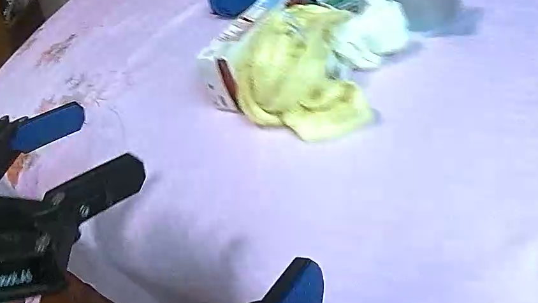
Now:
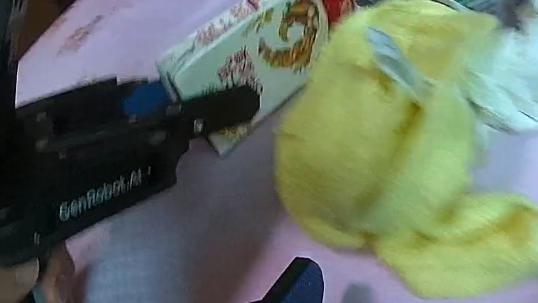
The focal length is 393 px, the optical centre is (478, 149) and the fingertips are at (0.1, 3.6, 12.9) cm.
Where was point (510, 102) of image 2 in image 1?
[356, 52]
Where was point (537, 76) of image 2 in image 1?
[369, 37]
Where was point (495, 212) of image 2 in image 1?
[337, 91]
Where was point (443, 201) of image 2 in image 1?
[313, 86]
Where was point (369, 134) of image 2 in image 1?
[281, 56]
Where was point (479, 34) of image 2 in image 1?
[338, 17]
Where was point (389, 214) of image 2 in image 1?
[287, 96]
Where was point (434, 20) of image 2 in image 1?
[317, 13]
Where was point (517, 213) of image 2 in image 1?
[347, 89]
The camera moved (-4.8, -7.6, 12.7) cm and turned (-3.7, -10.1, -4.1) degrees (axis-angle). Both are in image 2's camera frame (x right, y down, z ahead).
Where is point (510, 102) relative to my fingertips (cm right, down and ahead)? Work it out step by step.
Same point in image 1: (356, 52)
Lens distortion: too large to triangulate
Depth ≈ 15.2 cm
Right of the camera = (x - centre x) · depth / focal length = (510 - 478) · 15.2 / 393 = 1.2 cm
Down from the camera = (y - centre y) · depth / focal length = (102 - 149) · 15.2 / 393 = -1.8 cm
From the fingertips = (right, down, depth) - fingertips = (1.2, -1.8, 15.2) - (0.1, 3.6, 12.9) = (1.1, -5.4, 2.3) cm
Between the fingers? no
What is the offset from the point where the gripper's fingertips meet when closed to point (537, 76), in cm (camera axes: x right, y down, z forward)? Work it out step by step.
Same point in image 1: (369, 37)
Lens distortion: too large to triangulate
Depth ≈ 14.9 cm
Right of the camera = (x - centre x) · depth / focal length = (537 - 478) · 14.9 / 393 = 2.2 cm
Down from the camera = (y - centre y) · depth / focal length = (76 - 149) · 14.9 / 393 = -2.8 cm
From the fingertips = (right, down, depth) - fingertips = (2.2, -2.8, 14.9) - (0.1, 3.6, 12.9) = (2.1, -6.4, 2.0) cm
Between the fingers? no
